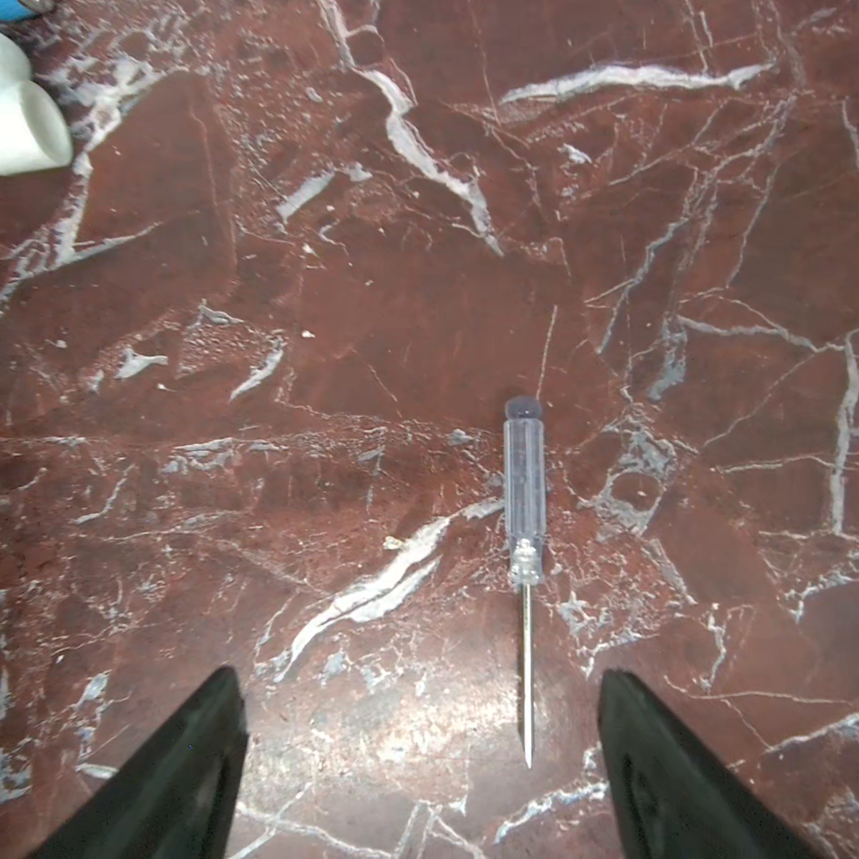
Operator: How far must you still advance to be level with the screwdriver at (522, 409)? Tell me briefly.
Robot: I'd say 5.1 inches.
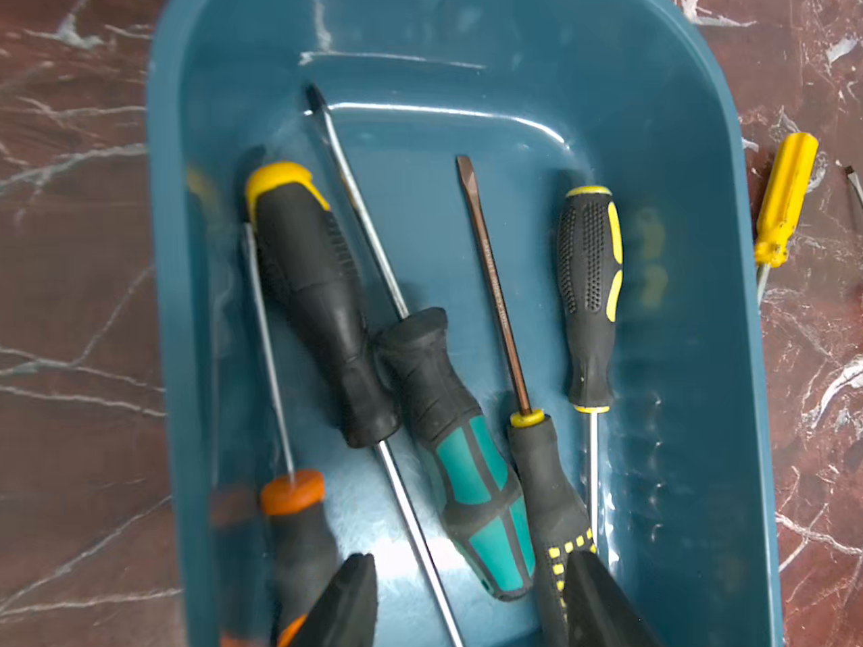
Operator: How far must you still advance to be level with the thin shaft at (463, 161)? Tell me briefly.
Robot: I'd say 4.7 inches.
